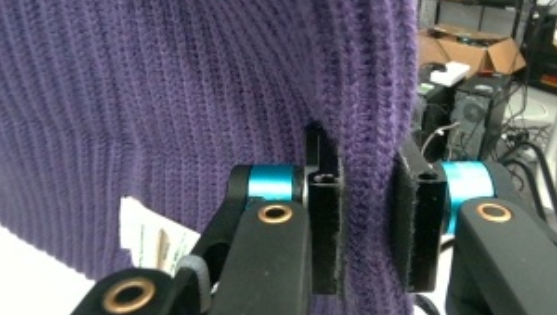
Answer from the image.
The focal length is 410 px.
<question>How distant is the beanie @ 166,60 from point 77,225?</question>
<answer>9.6cm</answer>
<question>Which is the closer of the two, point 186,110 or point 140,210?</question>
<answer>point 186,110</answer>
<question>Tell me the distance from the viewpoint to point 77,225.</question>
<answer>18.3cm</answer>
